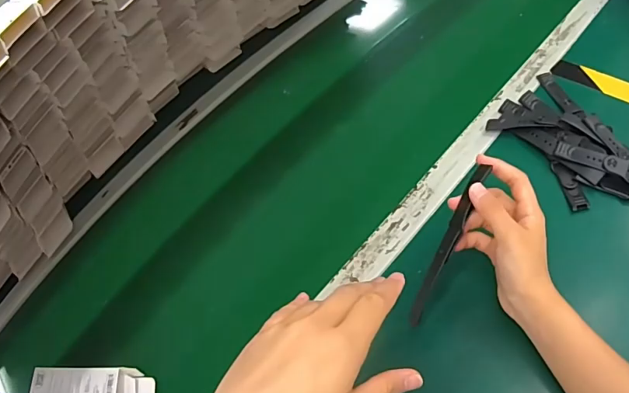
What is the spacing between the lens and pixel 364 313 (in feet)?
0.840

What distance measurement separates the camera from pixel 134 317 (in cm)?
57.4

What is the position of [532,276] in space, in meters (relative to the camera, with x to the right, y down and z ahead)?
(0.171, 0.066, 0.349)

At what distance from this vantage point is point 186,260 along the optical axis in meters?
0.634

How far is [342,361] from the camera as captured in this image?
231mm

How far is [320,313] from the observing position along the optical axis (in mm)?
256

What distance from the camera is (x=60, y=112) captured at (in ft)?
2.183

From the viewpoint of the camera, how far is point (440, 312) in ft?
1.380

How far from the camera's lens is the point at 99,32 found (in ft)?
2.208

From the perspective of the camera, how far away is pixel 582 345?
31.7cm
